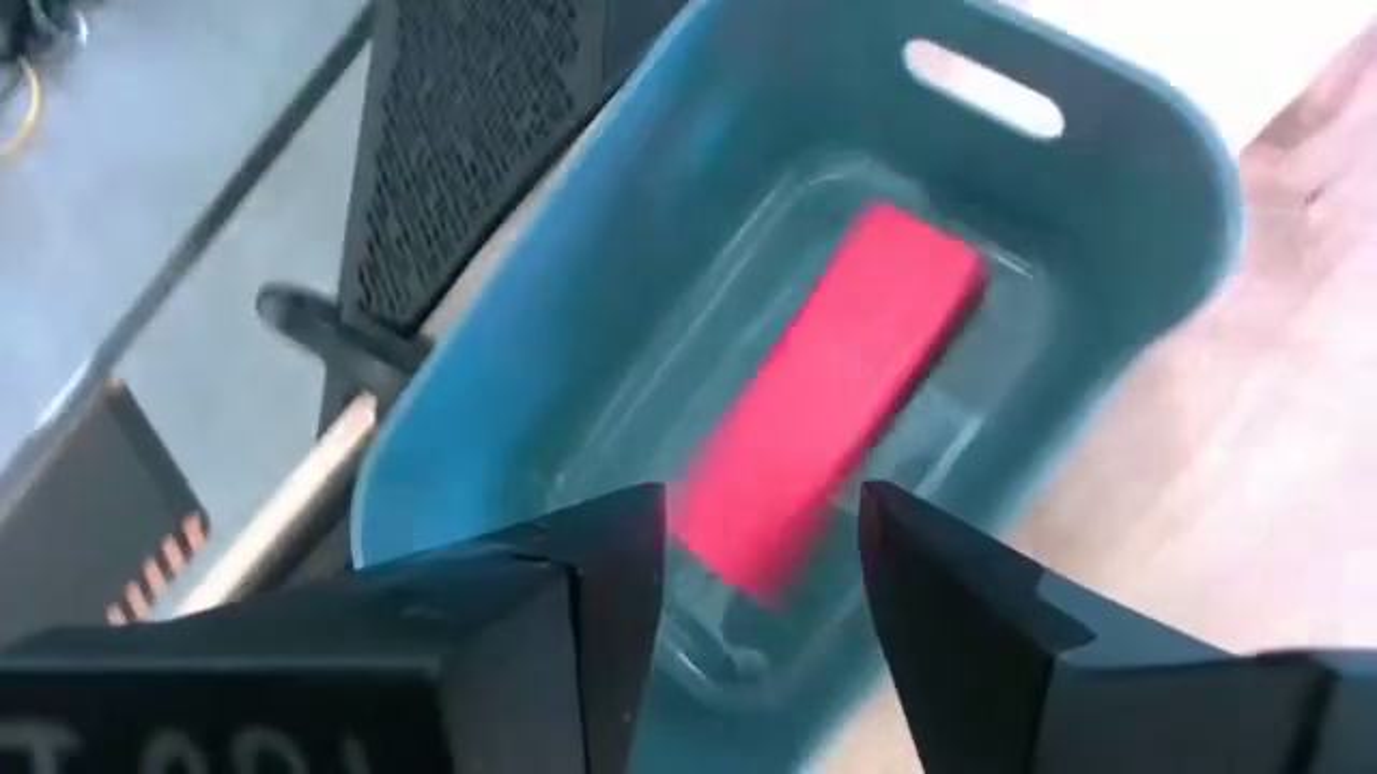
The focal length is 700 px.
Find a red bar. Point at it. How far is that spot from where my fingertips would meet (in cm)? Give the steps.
Where the fingertips would meet: at (760, 515), depth ≈ 11.0 cm
Red bar: at (829, 388), depth ≈ 16.3 cm
Forward = object depth - fingertip depth = 16.3 - 11.0 = 5.3 cm
Right of the fingertips ≈ 2.1 cm
Down from the fingertips ≈ -2.0 cm
Distance = sqrt(forward^2 + right^2 + down^2) = sqrt(5.3^2 + 2.1^2 + (-2.0)^2) = 6.0 cm
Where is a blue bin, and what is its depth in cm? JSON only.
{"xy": [1119, 205], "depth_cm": 12.7}
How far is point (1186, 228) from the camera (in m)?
0.111
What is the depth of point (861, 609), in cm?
16.1
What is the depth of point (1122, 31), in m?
0.170
